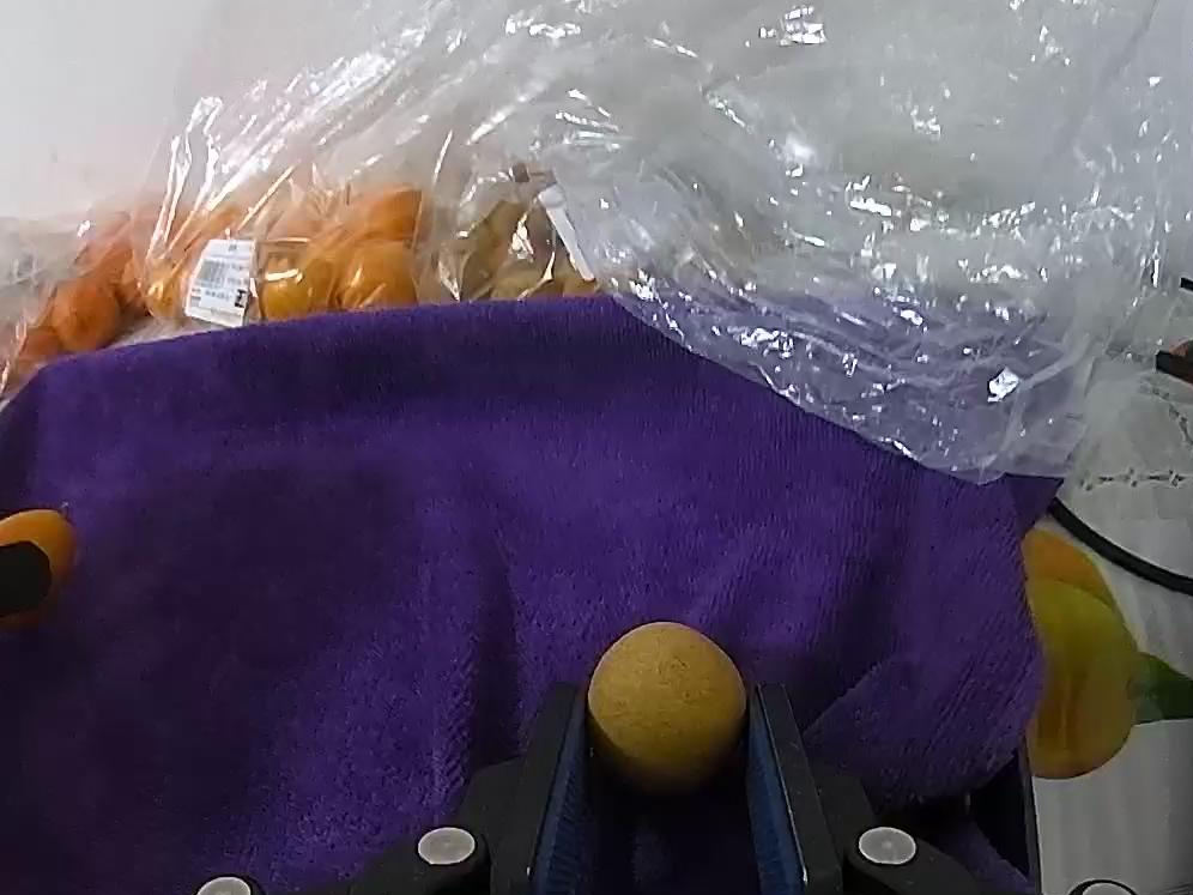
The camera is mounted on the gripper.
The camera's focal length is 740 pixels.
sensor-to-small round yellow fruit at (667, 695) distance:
4.3 inches
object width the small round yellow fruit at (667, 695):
1.0 inches
